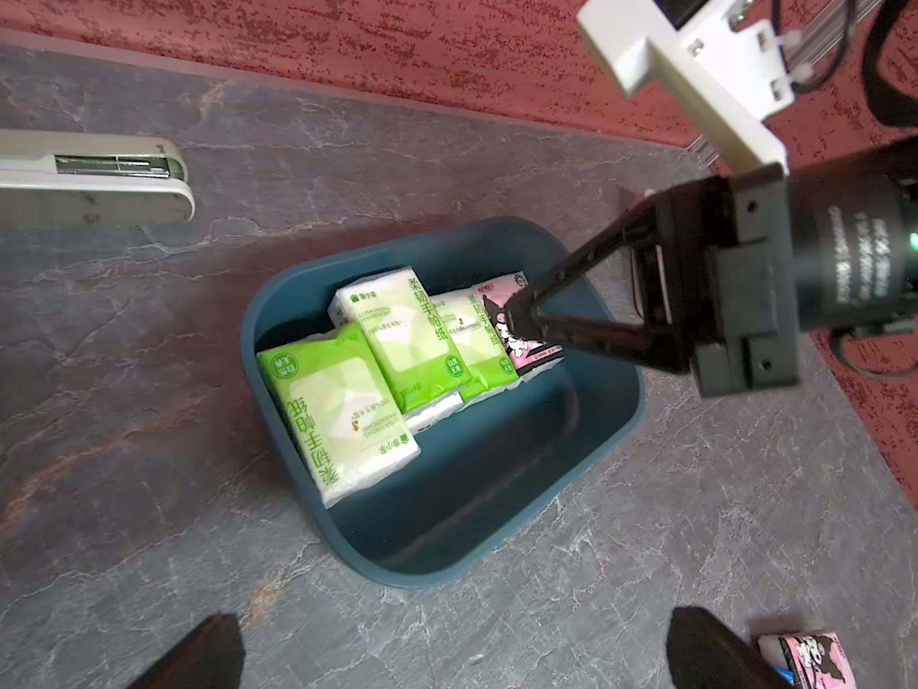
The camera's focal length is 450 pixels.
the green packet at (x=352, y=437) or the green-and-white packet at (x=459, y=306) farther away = the green-and-white packet
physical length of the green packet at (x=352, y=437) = 7.3 centimetres
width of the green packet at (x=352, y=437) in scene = 5.0 centimetres
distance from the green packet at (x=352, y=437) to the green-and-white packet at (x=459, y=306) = 13.6 centimetres
